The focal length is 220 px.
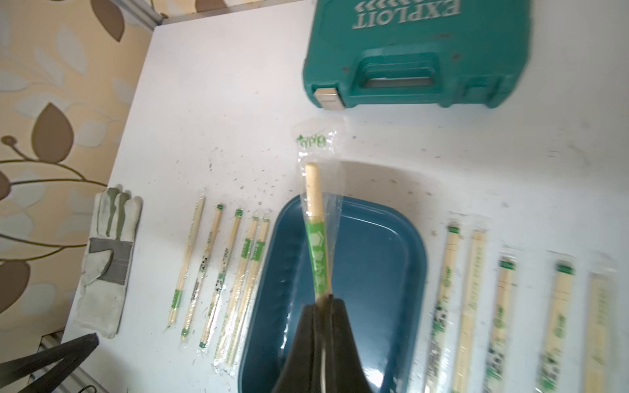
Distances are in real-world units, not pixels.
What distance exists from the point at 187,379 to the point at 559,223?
0.51 meters

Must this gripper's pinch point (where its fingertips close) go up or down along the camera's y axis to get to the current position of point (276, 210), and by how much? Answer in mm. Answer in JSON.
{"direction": "up", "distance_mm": 26}

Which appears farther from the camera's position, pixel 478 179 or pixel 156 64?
pixel 156 64

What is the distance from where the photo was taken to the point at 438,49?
23.6cm

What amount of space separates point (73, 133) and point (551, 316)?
2.805 feet

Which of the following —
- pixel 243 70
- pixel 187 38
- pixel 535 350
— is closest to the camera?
pixel 535 350

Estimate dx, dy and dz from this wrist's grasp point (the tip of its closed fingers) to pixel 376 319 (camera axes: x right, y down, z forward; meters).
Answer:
(0.066, 0.087, 0.162)

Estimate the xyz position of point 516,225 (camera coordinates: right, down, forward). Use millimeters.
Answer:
(205, 32, 230)

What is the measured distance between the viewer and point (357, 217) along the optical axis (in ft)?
0.93

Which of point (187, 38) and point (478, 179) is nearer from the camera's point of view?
point (478, 179)

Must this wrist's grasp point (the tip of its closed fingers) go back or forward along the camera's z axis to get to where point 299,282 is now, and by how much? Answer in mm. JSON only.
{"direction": "forward", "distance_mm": 201}

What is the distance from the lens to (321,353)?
7.2 centimetres

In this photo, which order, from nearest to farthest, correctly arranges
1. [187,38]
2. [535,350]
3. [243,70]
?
1. [535,350]
2. [243,70]
3. [187,38]

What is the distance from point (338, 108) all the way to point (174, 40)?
45.2 centimetres

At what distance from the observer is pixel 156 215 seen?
418 millimetres

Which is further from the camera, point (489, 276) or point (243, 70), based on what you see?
point (243, 70)

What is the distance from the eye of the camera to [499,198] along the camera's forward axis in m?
0.24

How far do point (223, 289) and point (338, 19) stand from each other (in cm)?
39.1

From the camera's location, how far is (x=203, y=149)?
1.332 feet

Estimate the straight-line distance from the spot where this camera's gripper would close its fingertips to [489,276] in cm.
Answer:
22.5

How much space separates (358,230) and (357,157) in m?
0.09

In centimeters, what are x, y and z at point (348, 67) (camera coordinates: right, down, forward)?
(3.6, -14.3, 26.9)

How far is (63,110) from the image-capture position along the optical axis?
471mm

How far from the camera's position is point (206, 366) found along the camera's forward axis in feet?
1.07

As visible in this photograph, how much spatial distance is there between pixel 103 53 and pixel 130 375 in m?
0.63

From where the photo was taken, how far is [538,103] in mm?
241

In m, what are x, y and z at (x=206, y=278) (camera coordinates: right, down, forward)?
(-0.181, 0.129, 0.354)
